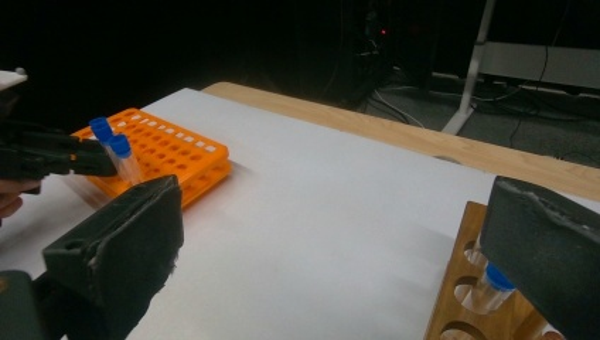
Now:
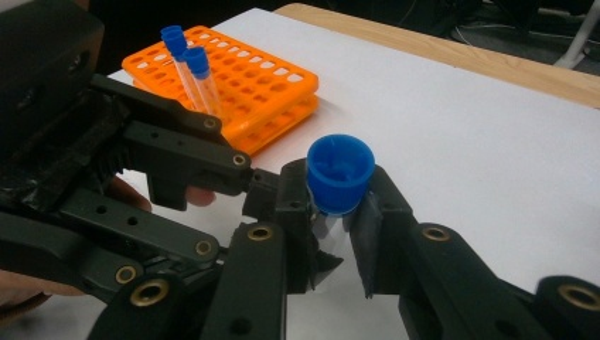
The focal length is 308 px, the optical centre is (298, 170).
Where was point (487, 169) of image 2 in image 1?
[357, 207]
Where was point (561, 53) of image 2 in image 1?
[456, 108]
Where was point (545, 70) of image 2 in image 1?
[408, 129]
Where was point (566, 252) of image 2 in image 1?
[403, 262]
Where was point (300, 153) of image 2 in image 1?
[215, 210]
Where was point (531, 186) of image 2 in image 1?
[385, 217]
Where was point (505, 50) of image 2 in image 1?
[415, 107]
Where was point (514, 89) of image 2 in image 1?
[381, 146]
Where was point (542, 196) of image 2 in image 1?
[392, 223]
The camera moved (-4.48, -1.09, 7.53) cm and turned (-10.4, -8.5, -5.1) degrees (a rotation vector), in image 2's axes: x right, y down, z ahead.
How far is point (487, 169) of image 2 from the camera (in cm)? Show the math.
Match in image 1: (357, 207)
Lens distortion: small
With the camera's turn undone = (357, 207) rotated by (10.4, 8.5, 5.1) degrees = (404, 159)
Shift in x = 404 - 487 = -83 px
Pixels from centre = 404 - 298 = 106 px
Depth = (focal length · move right - pixels from centre · move ahead) / shift = (308 · (-4.48) - 106 · 7.53) / (-83) = (-1379.84 - 798.18) / (-83) = -2178.02 / (-83) = 26.2 cm
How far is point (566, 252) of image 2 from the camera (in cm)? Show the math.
Match in image 1: (403, 262)
Lens distortion: small
With the camera's turn undone = (403, 262) rotated by (10.4, 8.5, 5.1) degrees = (445, 218)
Shift in x = 445 - 566 = -121 px
Pixels from centre = 445 - 298 = 147 px
Depth = (focal length · move right - pixels from centre · move ahead) / shift = (308 · (-4.48) - 147 · 7.53) / (-121) = (-1379.84 - 1106.91) / (-121) = -2486.75 / (-121) = 20.6 cm
